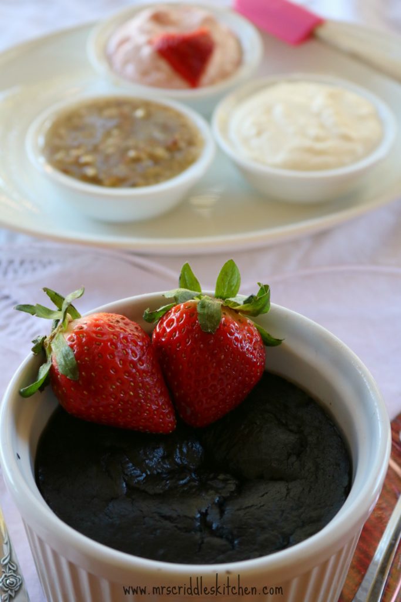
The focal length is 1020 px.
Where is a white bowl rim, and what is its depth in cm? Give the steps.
Pixel: (121, 191)
Edges: (25, 141), (215, 150)
Apparent size = √((215 − 25)² + (150 − 141)²) = 190 px
True size ≈ 7.7 cm
Depth = focal length × true size ÷ apparent size = 1020 × 7.7 ÷ 190 = 41.3 cm
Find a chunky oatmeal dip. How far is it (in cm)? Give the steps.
Pixel: (122, 143)
Edges: (43, 143), (202, 143)
Apparent size = 202 − 43 = 159 px
True size ≈ 6.6 cm
Depth = focal length × true size ÷ apparent size = 1020 × 6.6 ÷ 159 = 42.3 cm
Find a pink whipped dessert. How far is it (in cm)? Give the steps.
Pixel: (174, 48)
Edges: (106, 47), (241, 49)
Apparent size = √((241 − 106)² + (49 − 47)²) = 135 px
True size ≈ 6.2 cm
Depth = focal length × true size ÷ apparent size = 1020 × 6.2 ÷ 135 = 46.8 cm
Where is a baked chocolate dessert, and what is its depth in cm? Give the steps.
Pixel: (201, 478)
Edges: (40, 491), (348, 469)
Apparent size = √((348 − 40)² + (491 − 469)²) = 309 px
True size ≈ 8.0 cm
Depth = focal length × true size ÷ apparent size = 1020 × 8.0 ÷ 309 = 26.4 cm
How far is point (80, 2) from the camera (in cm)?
53.5
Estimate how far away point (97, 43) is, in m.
0.476
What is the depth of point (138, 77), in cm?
46.0
